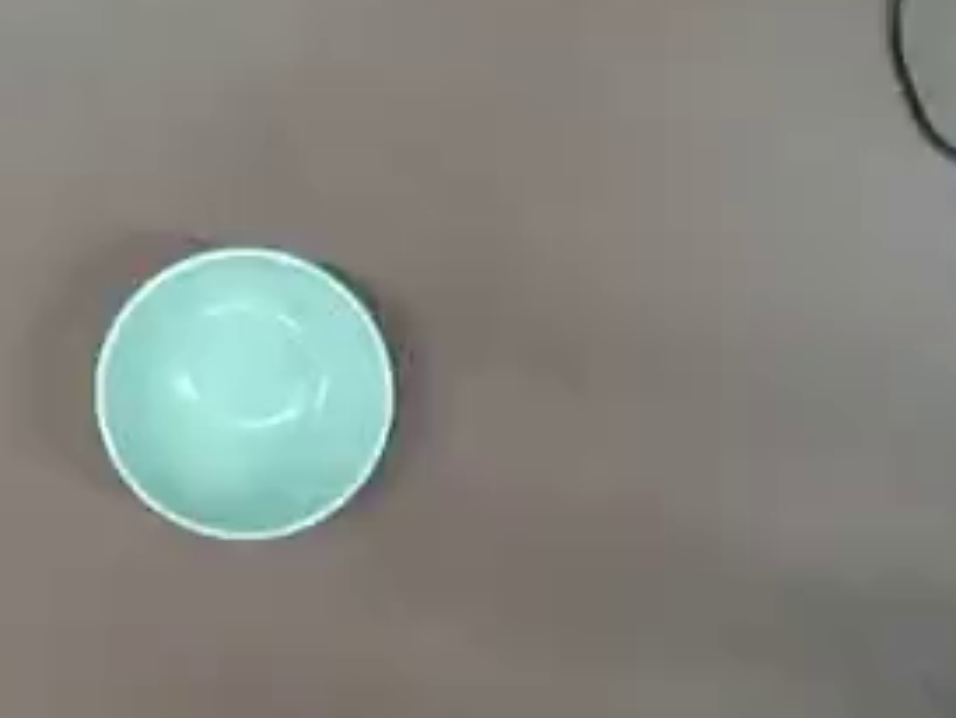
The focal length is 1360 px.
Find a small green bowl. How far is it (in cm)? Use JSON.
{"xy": [246, 387], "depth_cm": 60.0}
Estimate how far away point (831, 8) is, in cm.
57.0
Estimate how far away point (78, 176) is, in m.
0.586
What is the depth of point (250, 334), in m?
0.593
